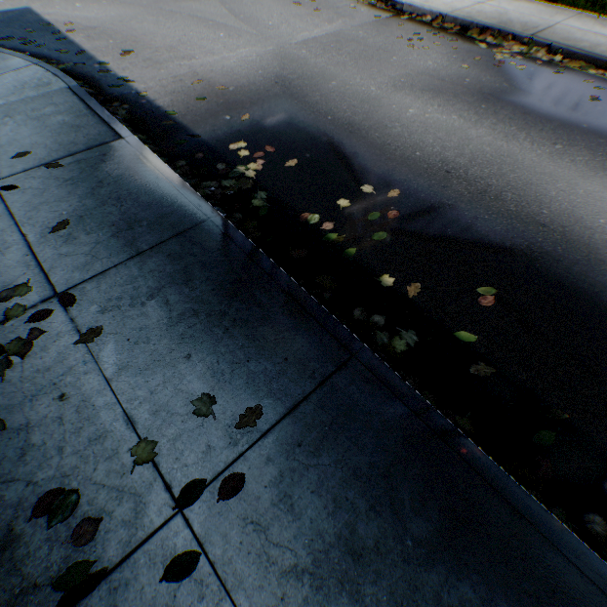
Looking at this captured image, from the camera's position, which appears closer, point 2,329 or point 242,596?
point 242,596

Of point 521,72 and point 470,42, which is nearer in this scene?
point 521,72

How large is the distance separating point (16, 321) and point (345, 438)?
8.11ft

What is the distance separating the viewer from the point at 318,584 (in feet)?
4.94

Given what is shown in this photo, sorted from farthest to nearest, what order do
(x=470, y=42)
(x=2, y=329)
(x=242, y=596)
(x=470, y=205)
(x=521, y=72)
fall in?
1. (x=470, y=42)
2. (x=521, y=72)
3. (x=470, y=205)
4. (x=2, y=329)
5. (x=242, y=596)

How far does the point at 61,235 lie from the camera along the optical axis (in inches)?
110

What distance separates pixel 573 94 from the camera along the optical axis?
5.21 m

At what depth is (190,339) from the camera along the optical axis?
223cm

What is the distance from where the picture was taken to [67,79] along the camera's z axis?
15.0ft

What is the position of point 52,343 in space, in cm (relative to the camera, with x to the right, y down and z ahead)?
(-175, 28, 219)

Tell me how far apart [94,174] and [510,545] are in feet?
14.8

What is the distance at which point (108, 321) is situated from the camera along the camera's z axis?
230cm

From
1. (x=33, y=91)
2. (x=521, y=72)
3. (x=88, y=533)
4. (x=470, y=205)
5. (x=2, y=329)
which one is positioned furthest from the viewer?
(x=521, y=72)

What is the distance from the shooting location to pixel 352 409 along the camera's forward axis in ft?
6.49

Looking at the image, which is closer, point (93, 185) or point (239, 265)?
point (239, 265)

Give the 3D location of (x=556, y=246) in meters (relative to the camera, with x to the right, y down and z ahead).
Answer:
(2.56, -0.58, 3.13)

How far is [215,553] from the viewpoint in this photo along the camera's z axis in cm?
156

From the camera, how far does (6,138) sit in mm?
3661

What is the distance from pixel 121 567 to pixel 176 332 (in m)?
1.30

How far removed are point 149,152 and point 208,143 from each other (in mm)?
801

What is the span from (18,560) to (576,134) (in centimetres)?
708

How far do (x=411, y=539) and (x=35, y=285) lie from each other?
3109 mm

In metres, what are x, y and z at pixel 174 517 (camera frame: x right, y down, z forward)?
(-0.68, 1.12, 1.64)
